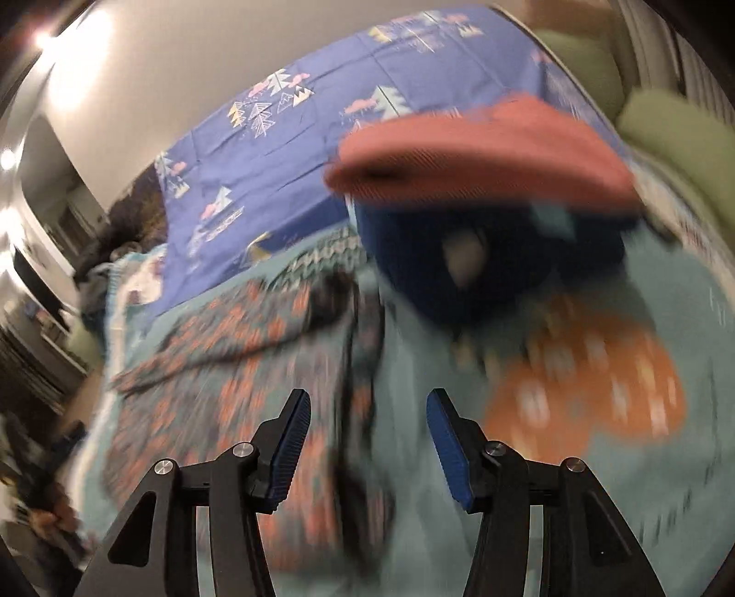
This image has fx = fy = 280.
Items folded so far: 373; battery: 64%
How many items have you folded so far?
373 items
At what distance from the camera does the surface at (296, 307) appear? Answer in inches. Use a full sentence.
The estimated depth of the surface at (296, 307) from the camera is 10.7in.
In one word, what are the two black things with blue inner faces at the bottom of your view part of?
Gripper
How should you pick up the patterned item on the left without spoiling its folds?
Support it from underneath and lift it slowly, keeping it level.
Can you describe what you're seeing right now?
I see a blurry view past my gripper of folded fabric items on a teal patterned cover, with a blue tree-print cloth behind them.
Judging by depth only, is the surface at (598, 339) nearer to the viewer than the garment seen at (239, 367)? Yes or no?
Yes.
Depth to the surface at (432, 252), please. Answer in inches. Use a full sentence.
The picture puts the surface at (432, 252) at a depth of 5.9in.
